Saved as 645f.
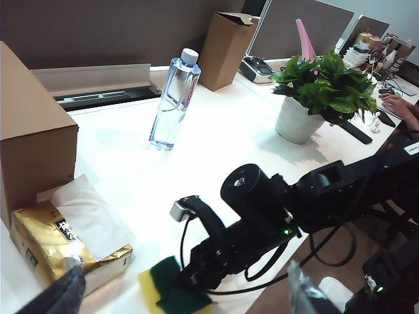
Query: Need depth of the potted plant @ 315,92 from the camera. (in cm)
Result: Approximately 80.4 cm.
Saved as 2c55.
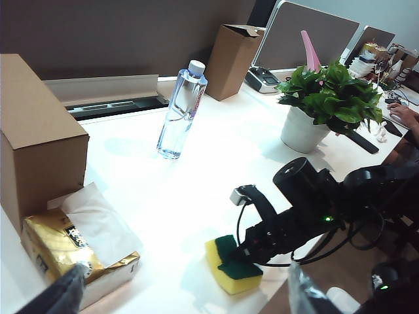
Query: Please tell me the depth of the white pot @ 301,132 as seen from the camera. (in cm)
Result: Roughly 91.6 cm from the viewpoint.
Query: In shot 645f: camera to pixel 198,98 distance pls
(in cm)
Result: I'd estimate 96.1 cm.
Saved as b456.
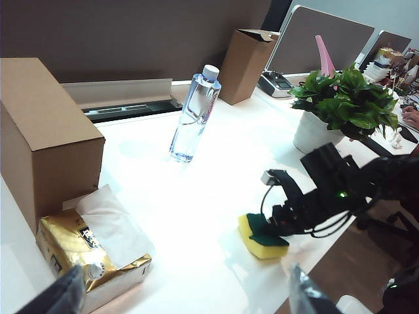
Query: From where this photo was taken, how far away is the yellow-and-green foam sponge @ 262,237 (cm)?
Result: The depth is 56.4 cm.
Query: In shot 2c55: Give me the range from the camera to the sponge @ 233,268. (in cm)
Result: Approximately 49.0 cm.
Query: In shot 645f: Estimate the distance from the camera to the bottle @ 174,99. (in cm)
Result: 61.5 cm from the camera.
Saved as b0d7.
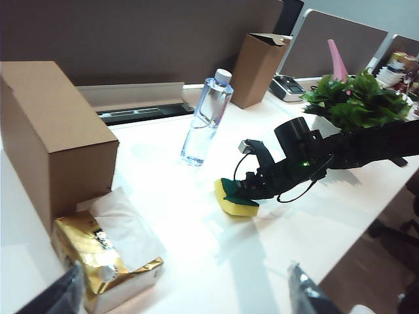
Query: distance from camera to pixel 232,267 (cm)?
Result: Maybe 52.2 cm.
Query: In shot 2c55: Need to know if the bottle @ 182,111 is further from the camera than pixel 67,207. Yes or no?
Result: Yes
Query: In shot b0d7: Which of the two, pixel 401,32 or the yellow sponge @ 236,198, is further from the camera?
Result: Farther: pixel 401,32
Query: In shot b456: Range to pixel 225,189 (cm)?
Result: Close to 68.4 cm.
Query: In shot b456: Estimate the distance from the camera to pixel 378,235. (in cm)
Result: It's roughly 212.2 cm from the lens.
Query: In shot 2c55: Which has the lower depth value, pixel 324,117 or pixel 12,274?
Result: Pretty sure it's pixel 12,274.
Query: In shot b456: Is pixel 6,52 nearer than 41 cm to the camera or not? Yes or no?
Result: No
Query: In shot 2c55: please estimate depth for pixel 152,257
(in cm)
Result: Its depth is about 48.7 cm.
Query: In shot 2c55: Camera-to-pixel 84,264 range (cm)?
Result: Around 37.4 cm.
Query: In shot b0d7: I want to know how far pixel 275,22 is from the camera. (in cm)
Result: 109.2 cm or so.
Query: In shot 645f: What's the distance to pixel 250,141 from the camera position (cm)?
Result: I'd estimate 87.5 cm.
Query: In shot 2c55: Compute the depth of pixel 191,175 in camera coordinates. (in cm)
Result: Estimated at 68.6 cm.
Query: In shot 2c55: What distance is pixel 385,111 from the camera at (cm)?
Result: 175.8 cm, roughly.
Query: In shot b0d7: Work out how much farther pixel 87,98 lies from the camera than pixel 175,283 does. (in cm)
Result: Pixel 87,98 is farther by 27.9 cm.
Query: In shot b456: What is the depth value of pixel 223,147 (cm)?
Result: Roughly 82.5 cm.
